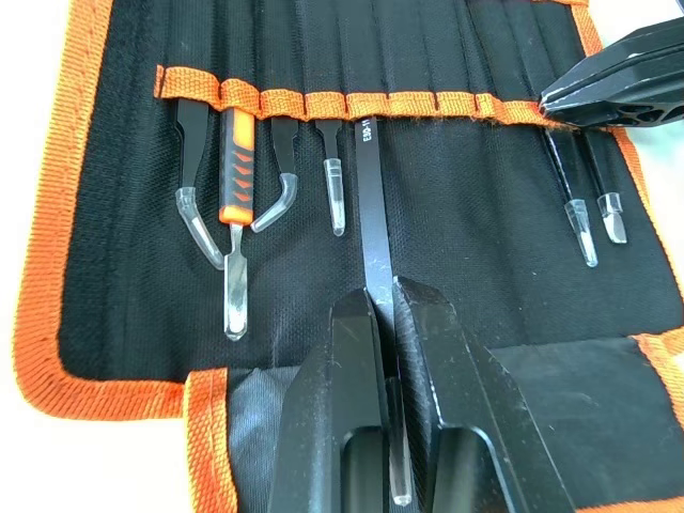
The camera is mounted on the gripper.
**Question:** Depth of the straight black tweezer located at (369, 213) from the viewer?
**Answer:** 13.5cm

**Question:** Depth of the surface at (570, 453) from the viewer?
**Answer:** 12.3cm

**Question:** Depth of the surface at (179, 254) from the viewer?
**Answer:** 12.5cm

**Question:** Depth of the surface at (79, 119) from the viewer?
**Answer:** 12.2cm

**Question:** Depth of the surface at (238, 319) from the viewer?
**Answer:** 12.5cm

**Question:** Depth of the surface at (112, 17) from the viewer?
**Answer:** 13.5cm

